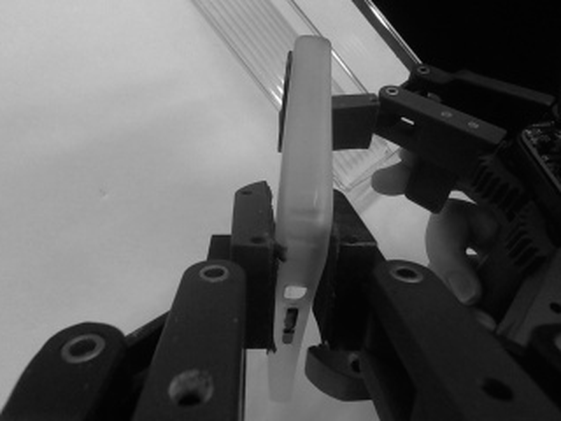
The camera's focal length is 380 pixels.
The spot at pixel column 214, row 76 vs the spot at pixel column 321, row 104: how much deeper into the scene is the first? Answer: 20.9 cm
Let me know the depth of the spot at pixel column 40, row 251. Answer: 19.0 cm
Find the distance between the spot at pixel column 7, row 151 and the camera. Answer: 20.0 cm
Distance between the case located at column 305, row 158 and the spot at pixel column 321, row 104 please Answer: 2.0 cm
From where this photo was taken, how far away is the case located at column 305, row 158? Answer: 8.5 cm
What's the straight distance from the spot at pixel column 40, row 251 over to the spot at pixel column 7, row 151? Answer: 6.2 cm
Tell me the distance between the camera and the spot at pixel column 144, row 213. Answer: 22.9 cm
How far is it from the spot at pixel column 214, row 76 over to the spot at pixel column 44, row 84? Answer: 12.6 cm
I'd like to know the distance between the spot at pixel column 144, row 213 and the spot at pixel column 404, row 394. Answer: 19.6 cm
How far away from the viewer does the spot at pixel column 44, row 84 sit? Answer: 22.7 cm
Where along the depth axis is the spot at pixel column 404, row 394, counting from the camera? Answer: 6.6 cm
